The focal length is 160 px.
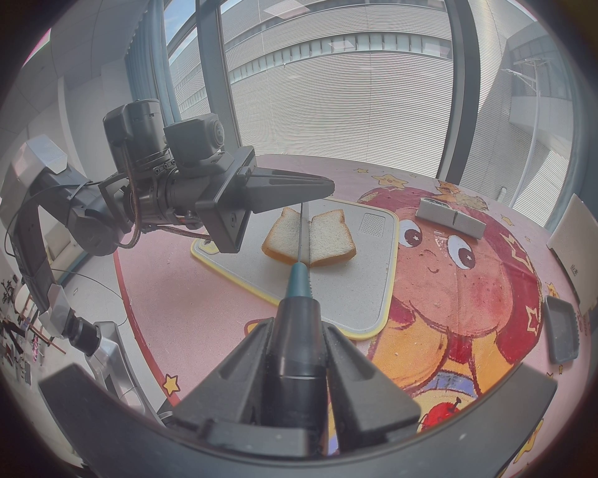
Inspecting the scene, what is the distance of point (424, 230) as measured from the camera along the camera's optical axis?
0.641 feet

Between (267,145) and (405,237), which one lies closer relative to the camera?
(405,237)

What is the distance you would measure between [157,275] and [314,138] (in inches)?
38.82

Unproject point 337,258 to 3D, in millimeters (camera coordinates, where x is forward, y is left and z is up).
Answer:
(160, -40, -20)

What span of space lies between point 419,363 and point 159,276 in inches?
11.65

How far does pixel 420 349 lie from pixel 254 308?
14.8 cm

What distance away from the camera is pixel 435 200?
0.253 m

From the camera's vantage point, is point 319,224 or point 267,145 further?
point 267,145

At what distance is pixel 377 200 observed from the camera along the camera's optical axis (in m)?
0.263

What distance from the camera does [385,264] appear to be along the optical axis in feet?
0.519

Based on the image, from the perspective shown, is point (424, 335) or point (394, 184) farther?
point (394, 184)

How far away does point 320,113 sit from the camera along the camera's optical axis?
0.742 metres

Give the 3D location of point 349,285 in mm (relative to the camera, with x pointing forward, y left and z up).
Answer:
(145, -48, -44)

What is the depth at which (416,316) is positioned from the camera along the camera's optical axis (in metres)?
0.115

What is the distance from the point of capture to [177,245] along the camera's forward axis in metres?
0.218

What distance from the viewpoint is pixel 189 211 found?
0.389 feet

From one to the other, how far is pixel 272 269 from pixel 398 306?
0.129m
